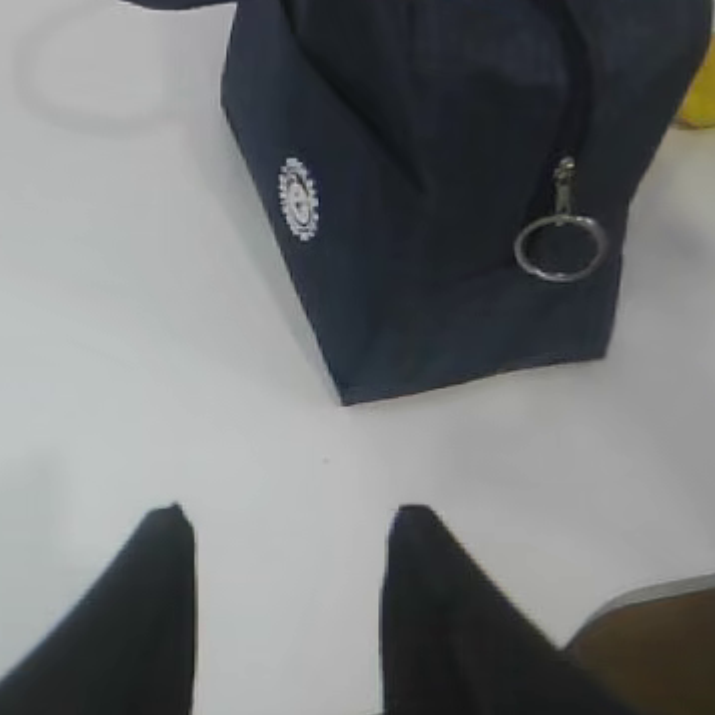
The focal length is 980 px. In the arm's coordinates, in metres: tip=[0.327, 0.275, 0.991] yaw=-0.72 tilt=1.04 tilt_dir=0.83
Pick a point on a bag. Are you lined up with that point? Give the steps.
Bag: pixel (453, 173)
Spot straight below the gripper: below the image
Offset right in the image ≈ 0.056 m
Offset up in the image ≈ 0.178 m
Image right, in the arm's axes = (cos(yaw), sin(yaw)) = (cos(-0.72), sin(-0.72)) = (0.752, -0.659)
Image up, in the arm's axes = (-sin(yaw), cos(yaw)) = (0.659, 0.752)
Move = offset right * image right + offset up * image up = 0.056 * (0.752, -0.659) + 0.178 * (0.659, 0.752) = (0.159, 0.097) m
New position = tip + move = (0.327, 0.275) + (0.159, 0.097) = (0.486, 0.372) m
Length of the move = sqrt(0.159^2 + 0.097^2) = 0.186 m
Lined up (within 0.02 m)? 0.186 >= 0.02, so no
